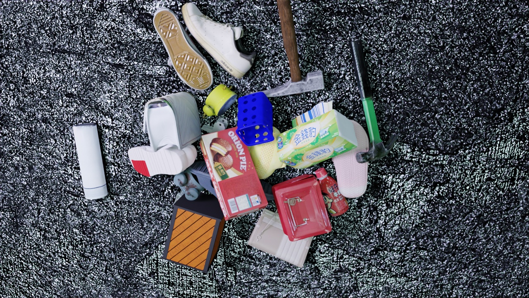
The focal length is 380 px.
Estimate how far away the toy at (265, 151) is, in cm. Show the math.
Edge pixels: (272, 128), (286, 165)
Physical size across the line of sight ≈ 11.4 cm
Size in pixels = √((286 − 272)² + (165 − 128)²) = 40 px
Distance from the camera = focal length × physical size / size in pixels = 380 × 11.4 / 40 = 108.3 cm
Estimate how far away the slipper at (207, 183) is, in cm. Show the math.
Edge pixels: (190, 171), (273, 198)
Physical size across the line of sight ≈ 25.8 cm
Size in pixels = √((273 − 190)² + (198 − 171)²) = 87 px
Distance from the camera = focal length × physical size / size in pixels = 380 × 25.8 / 87 = 112.7 cm
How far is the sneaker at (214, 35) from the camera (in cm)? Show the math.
Edge pixels: (185, 3), (249, 69)
Physical size across the line of sight ≈ 24.5 cm
Size in pixels = √((249 − 185)² + (69 − 3)²) = 92 px
Distance from the camera = focal length × physical size / size in pixels = 380 × 24.5 / 92 = 101.2 cm
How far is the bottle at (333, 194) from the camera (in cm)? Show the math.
Edge pixels: (319, 168), (341, 215)
Physical size across the line of sight ≈ 14.7 cm
Size in pixels = √((341 − 319)² + (215 − 168)²) = 52 px
Distance from the camera = focal length × physical size / size in pixels = 380 × 14.7 / 52 = 107.4 cm
